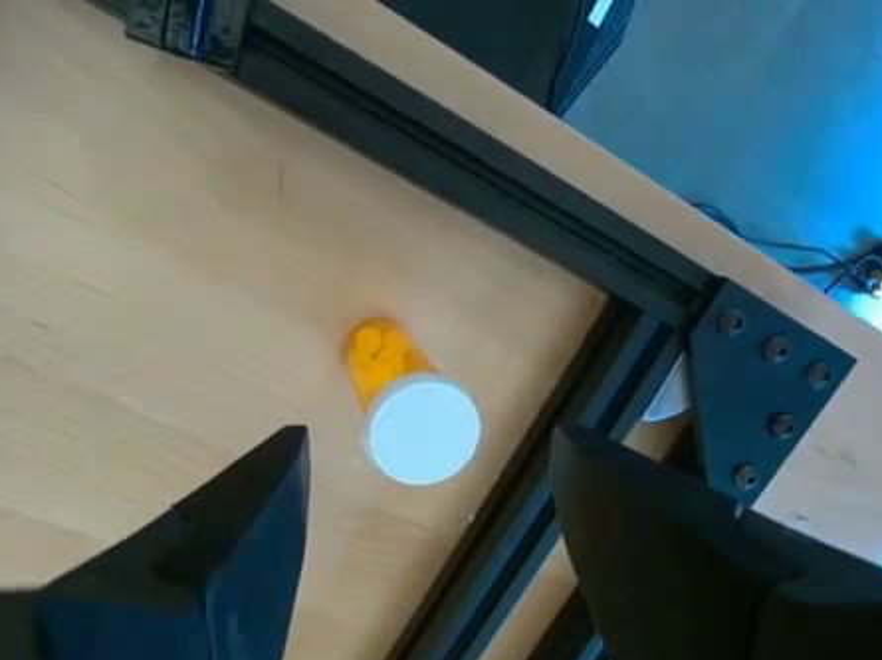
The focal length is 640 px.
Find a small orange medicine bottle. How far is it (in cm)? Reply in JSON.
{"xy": [425, 427], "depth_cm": 14.6}
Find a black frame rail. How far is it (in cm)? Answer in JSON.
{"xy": [238, 36], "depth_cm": 15.0}
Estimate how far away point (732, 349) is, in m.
0.200
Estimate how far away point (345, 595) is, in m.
0.230
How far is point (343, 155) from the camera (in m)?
0.185
